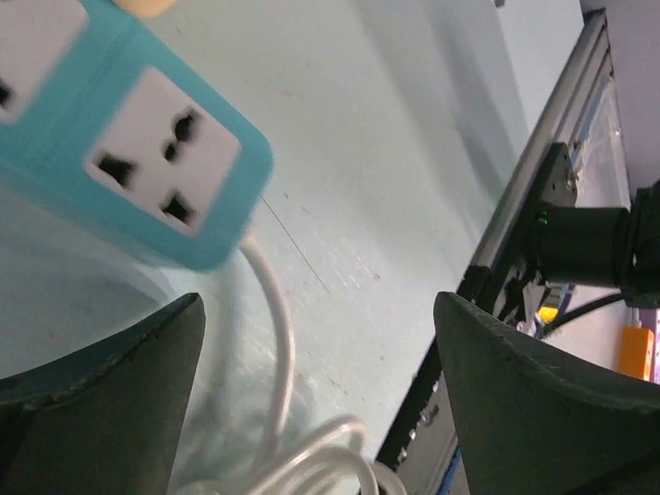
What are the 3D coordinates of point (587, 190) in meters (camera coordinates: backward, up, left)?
(-0.473, 0.061, -0.275)

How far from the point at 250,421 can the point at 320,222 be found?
0.090 m

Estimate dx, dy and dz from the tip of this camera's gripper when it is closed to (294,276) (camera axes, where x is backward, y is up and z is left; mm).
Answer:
(-44, 5, 12)

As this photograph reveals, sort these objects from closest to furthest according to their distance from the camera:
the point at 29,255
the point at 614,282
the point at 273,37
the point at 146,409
1. the point at 146,409
2. the point at 29,255
3. the point at 273,37
4. the point at 614,282

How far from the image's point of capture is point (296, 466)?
0.167 metres

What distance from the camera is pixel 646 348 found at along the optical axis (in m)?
0.621

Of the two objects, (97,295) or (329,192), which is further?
(329,192)

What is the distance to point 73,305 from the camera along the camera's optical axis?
5.14 inches

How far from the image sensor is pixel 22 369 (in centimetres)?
12.2

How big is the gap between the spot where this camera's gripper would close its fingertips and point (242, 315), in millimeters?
40

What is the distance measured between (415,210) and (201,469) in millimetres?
170

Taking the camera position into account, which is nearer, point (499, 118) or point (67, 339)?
point (67, 339)

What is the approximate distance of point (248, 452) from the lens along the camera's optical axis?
18.0cm

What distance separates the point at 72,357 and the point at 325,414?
144 millimetres

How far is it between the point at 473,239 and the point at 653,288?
0.115m

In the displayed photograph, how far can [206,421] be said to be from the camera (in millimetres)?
165

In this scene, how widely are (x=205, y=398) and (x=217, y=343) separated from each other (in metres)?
0.020

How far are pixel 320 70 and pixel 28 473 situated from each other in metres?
0.179

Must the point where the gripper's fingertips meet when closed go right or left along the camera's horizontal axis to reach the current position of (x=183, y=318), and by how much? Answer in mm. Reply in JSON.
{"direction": "left", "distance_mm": 38}

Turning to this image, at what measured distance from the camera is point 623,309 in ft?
2.127

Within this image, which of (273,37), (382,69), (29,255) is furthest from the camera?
(382,69)

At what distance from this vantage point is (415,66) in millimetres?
248

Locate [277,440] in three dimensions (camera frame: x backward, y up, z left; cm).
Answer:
(-18.3, -8.0, 2.2)

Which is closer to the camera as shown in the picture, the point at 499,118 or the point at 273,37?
the point at 273,37

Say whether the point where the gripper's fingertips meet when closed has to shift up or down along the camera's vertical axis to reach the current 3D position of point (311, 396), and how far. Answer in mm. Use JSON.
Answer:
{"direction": "down", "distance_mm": 51}

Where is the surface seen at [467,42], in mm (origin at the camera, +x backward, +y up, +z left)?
(-288, 133, -90)

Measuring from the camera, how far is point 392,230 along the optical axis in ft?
0.791
